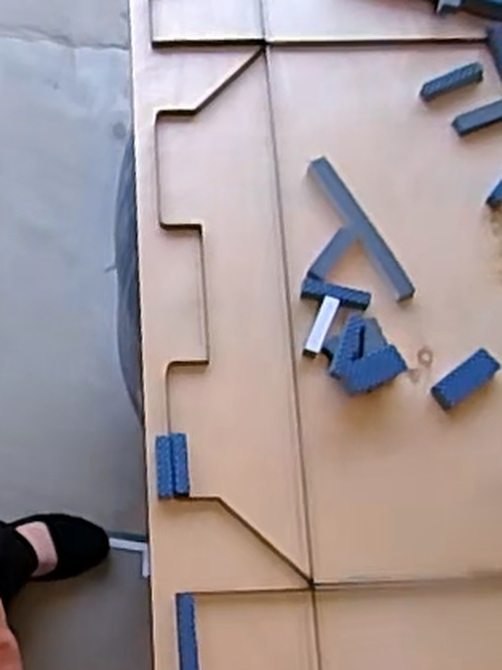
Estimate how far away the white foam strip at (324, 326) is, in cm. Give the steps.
Edges: (334, 297), (308, 355)
Actual span ≈ 3.8 cm
Apparent span = √((334 − 308)² + (355 − 297)²) = 64 px
Focal length ≈ 940 px
Distance from the camera = focal length × actual span / apparent span = 940 × 3.8 / 64 = 55.8 cm
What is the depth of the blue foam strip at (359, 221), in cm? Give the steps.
Edges: (311, 161), (409, 300)
Actual span ≈ 10.5 cm
Apparent span = √((409 − 311)² + (300 − 161)²) = 170 px
Distance from the camera = focal length × actual span / apparent span = 940 × 10.5 / 170 = 58.1 cm
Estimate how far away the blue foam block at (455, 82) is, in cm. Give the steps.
Edges: (419, 95), (483, 69)
Actual span ≈ 4.5 cm
Apparent span = √((483 − 419)² + (95 − 69)²) = 69 px
Distance from the camera = focal length × actual span / apparent span = 940 × 4.5 / 69 = 61.3 cm
